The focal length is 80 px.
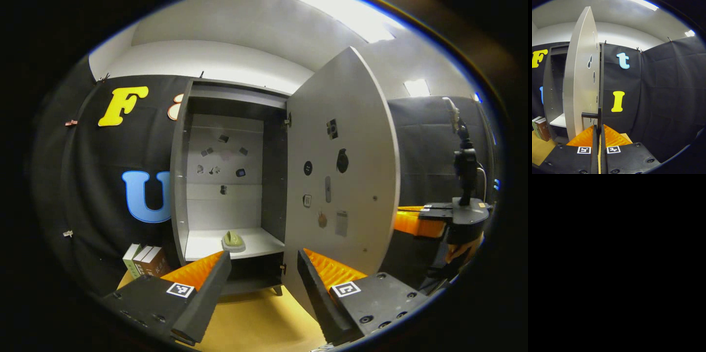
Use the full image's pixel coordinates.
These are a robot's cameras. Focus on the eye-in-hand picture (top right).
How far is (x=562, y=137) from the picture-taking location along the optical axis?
1.437 ft

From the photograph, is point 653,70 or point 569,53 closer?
point 569,53

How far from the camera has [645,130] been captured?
93.7 centimetres

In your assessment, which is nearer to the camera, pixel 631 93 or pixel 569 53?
pixel 569 53

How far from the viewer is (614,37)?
1004 mm

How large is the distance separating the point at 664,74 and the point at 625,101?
0.636 metres

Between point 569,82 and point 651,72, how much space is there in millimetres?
1083

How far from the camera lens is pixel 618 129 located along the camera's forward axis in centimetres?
100.0

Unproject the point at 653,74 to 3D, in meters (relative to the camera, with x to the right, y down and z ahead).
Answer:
(0.463, -0.191, 0.999)

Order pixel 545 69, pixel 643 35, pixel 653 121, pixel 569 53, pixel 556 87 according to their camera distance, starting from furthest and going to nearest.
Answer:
pixel 643 35 → pixel 653 121 → pixel 556 87 → pixel 545 69 → pixel 569 53

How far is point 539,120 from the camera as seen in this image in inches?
15.97

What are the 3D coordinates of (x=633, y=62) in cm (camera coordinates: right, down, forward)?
(22.0, -39.7, 111.9)

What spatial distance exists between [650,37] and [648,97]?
1486mm

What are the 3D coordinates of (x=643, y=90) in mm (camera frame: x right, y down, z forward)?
(358, 61, 1117)

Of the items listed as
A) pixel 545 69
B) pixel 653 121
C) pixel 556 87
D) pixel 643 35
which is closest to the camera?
pixel 545 69

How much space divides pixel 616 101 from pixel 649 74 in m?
0.599

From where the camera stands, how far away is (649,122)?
0.926 meters

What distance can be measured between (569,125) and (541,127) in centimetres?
74.6

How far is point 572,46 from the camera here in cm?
9.7

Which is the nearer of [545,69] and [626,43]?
[545,69]

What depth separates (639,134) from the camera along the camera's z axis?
38.70 inches

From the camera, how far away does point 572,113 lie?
95 mm

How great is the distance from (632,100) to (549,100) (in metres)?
0.980
